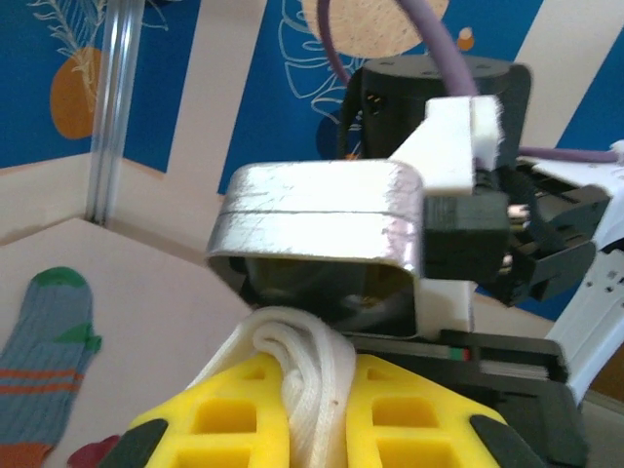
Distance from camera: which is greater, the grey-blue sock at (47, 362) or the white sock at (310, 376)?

The grey-blue sock

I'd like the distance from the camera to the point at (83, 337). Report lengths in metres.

Around 0.456m

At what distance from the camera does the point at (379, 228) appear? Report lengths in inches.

Around 2.5in

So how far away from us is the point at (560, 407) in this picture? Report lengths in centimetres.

Around 9.2cm

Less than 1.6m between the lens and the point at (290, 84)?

Yes

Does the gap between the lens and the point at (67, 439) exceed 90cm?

No

